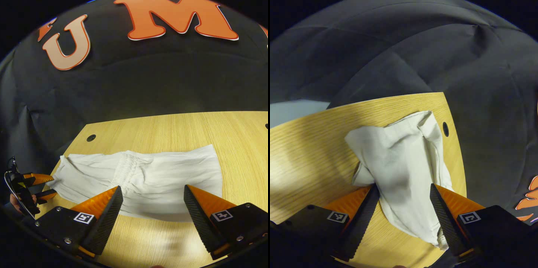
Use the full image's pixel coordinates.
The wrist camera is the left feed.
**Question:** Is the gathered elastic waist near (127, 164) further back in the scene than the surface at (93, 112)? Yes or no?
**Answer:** no

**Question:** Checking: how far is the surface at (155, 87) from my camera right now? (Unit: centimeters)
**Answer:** around 41.6 centimeters

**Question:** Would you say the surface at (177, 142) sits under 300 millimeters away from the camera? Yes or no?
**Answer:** no

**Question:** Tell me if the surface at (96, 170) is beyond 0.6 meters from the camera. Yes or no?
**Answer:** no

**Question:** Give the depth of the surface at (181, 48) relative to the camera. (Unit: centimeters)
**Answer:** around 25.7 centimeters

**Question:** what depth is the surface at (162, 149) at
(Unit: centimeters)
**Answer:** around 40.0 centimeters

